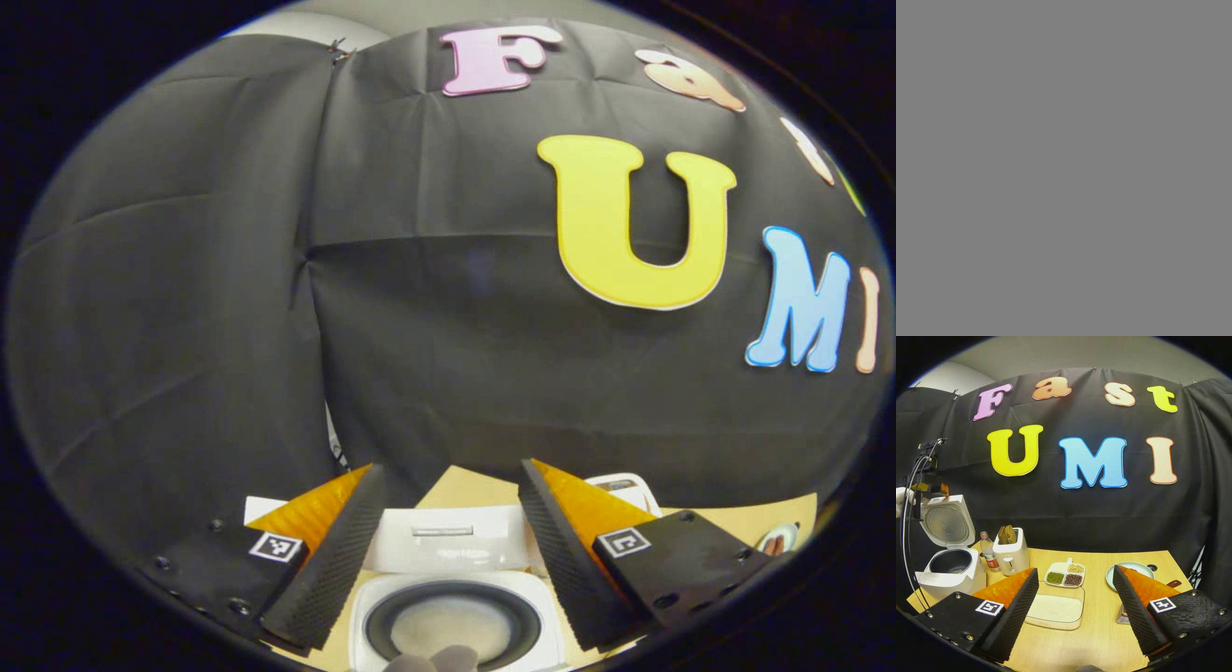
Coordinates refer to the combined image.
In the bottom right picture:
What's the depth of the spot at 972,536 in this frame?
~48.5 cm
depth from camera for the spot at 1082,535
~80.6 cm
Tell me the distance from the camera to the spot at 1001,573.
~54.6 cm
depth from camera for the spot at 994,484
~80.0 cm
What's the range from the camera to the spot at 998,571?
~54.9 cm
